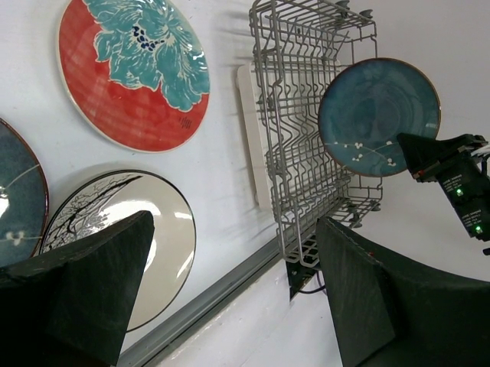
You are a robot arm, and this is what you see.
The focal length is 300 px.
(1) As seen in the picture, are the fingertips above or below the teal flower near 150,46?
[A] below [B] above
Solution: A
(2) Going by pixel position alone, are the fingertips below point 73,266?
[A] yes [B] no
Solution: B
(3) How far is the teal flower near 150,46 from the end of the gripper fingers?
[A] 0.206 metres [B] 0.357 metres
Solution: B
